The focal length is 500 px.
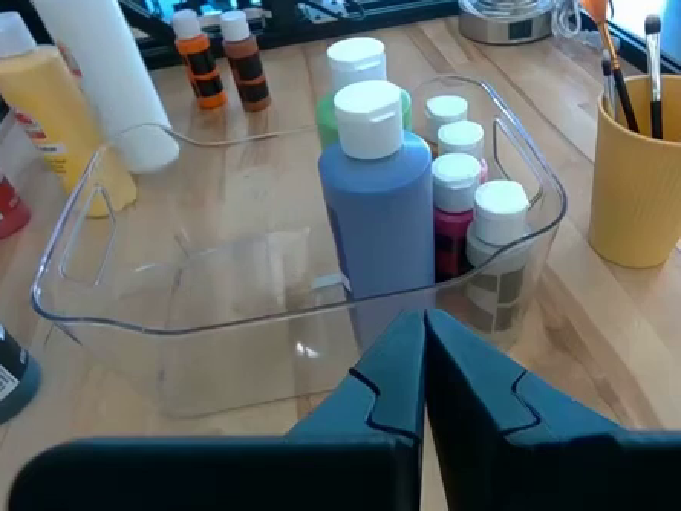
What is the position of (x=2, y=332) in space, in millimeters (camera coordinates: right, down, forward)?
(-197, 45, 310)

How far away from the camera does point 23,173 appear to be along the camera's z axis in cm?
53.1

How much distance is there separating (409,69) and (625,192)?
36.0 centimetres

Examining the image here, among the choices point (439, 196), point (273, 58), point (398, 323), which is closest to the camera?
point (398, 323)

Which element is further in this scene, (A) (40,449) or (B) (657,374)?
(A) (40,449)

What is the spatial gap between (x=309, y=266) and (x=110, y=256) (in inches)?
6.58

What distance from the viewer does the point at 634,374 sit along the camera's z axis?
0.884 ft

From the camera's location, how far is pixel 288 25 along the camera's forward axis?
675 millimetres

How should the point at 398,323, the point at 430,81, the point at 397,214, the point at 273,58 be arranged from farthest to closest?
the point at 273,58 > the point at 430,81 > the point at 397,214 > the point at 398,323

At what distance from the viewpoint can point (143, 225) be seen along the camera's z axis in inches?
17.31

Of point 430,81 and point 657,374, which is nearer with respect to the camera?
point 657,374

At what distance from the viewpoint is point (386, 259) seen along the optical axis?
0.227 meters

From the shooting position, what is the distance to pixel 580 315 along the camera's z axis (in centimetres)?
30.3

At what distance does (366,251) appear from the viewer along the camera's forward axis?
0.224 m

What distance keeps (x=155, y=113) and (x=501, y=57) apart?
391 mm

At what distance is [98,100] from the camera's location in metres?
0.400

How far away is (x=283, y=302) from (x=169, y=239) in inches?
5.11

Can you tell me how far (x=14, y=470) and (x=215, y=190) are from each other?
25.4 cm

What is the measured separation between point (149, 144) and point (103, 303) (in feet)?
0.454

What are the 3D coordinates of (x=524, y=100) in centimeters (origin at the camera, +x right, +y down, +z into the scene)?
(19.0, -16.1, 49.7)

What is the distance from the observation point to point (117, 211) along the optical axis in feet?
1.504

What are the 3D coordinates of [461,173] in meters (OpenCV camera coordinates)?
(0.063, -0.043, 0.255)

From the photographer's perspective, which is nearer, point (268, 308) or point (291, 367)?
point (291, 367)
